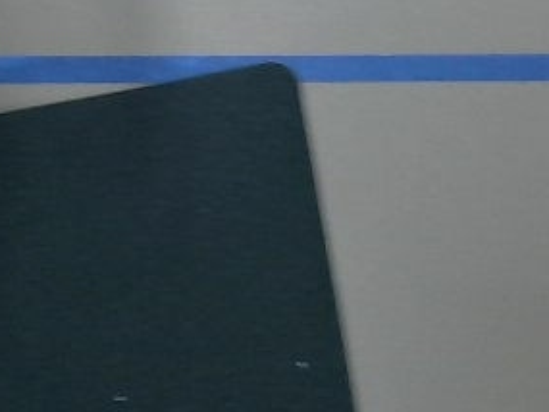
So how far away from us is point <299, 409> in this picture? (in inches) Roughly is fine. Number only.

13

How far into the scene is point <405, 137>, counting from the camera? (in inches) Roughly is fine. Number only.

13

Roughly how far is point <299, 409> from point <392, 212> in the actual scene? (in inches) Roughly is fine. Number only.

3

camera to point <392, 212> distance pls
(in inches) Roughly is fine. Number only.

13

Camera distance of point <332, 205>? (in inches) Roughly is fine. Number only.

13

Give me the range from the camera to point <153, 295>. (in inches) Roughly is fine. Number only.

13

